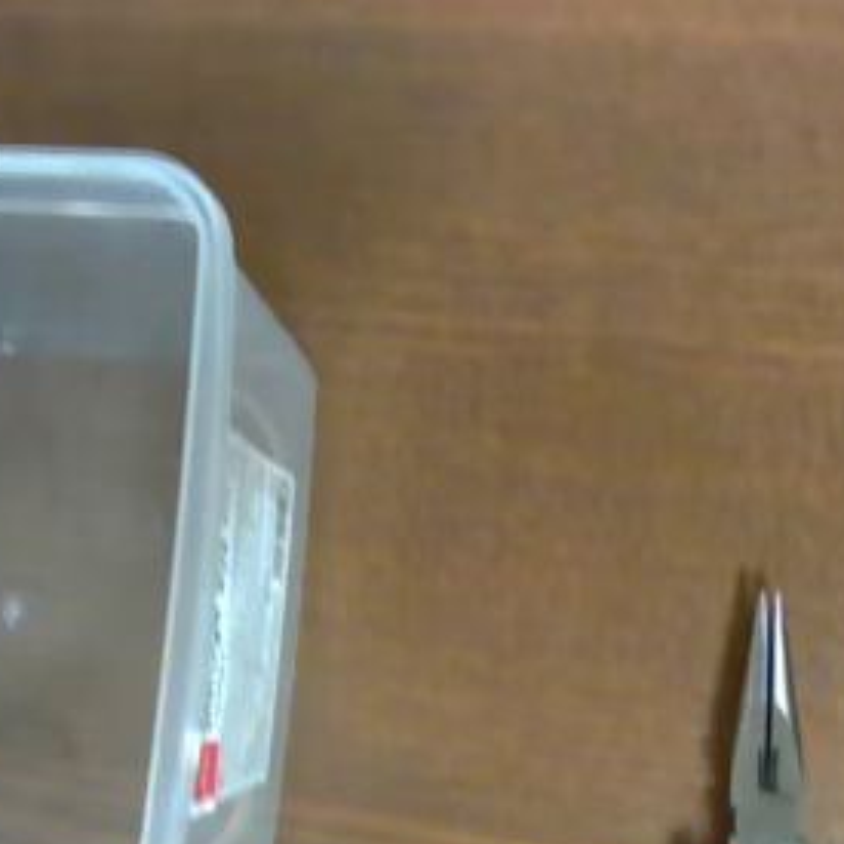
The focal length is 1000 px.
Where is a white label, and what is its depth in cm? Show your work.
Location: (253, 544)
Edge pixels: (230, 793), (263, 454)
Apparent size = sqrt((263 - 230)^2 + (793 - 454)^2) = 341 px
Real size ≈ 8.0 cm
Depth = focal length * real size / apparent size = 1000 * 8.0 / 341 = 23.5 cm
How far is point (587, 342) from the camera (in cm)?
29.1
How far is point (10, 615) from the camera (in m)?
0.296
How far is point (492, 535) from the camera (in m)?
0.286
